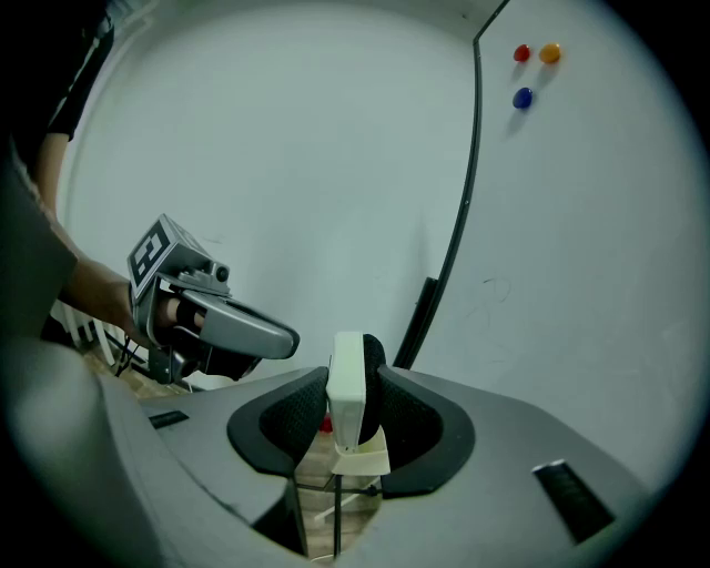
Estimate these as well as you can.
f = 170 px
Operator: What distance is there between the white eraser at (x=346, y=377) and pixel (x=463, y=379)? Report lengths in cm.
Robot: 12.2 cm
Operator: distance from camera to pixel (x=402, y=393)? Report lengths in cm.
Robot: 7.6 cm
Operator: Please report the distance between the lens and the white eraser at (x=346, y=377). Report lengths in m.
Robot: 0.096 m
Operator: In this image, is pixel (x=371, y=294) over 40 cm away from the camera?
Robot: yep
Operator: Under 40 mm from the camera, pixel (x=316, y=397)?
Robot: nope
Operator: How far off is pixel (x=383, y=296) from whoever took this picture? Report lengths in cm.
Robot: 69.2 cm
